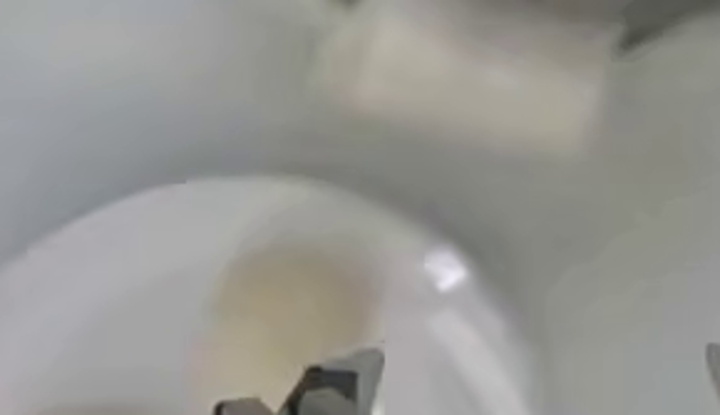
what depth is point column 103, row 289 at
Use metres. Round it. Just the number.
=> 0.42
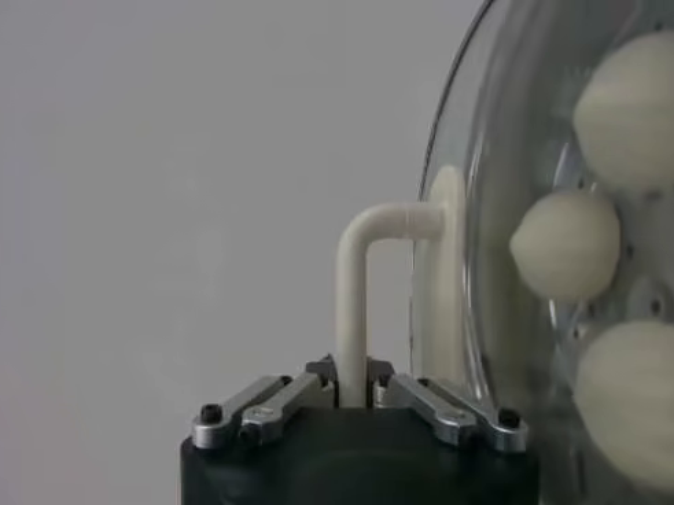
what depth is point column 114, row 389 at
Use metres. Round it. Just the number.
=> 0.48
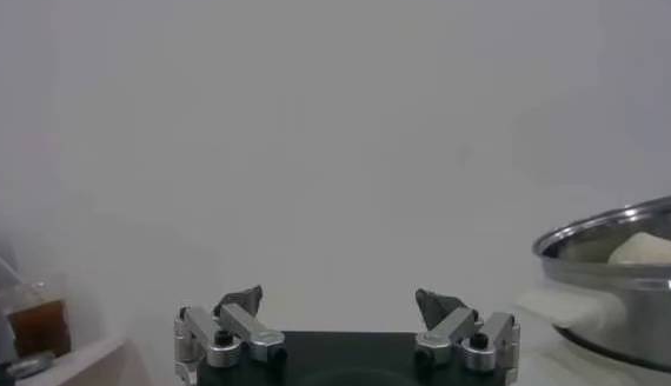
what depth is point column 542, row 185 at
Use metres. Round it. Just the number.
=> 0.64
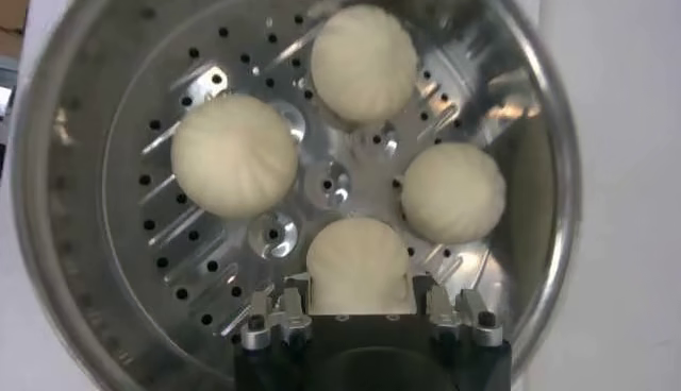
what depth is point column 621, row 259 at
Use metres. Round it. Just the number.
=> 0.38
